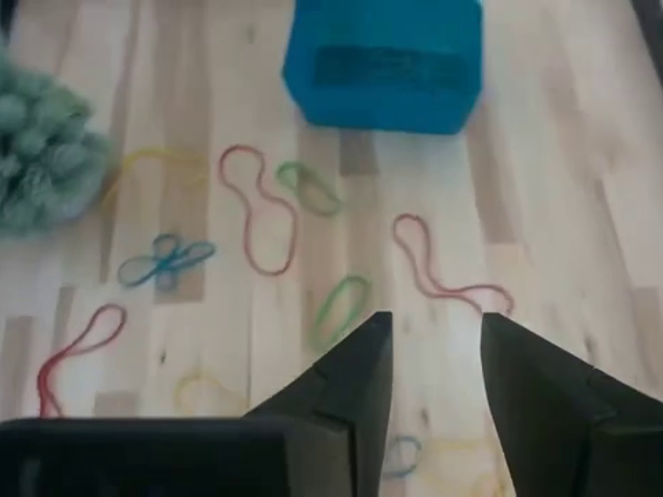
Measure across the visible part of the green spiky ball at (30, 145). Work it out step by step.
Physical size ~ 13.1 cm
Edge pixels: (30, 71), (30, 234)
Size in pixels = 234 - 71 = 163 px
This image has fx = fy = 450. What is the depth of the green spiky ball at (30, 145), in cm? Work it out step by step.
Distance = focal length * physical size / size in pixels = 450 * 13.1 / 163 = 36.2 cm
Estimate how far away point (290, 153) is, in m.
0.458
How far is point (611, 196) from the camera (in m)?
0.447
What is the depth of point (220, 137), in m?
0.463
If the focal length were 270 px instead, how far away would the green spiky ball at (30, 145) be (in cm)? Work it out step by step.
Distance = focal length * physical size / size in pixels = 270 * 13.1 / 163 = 21.7 cm
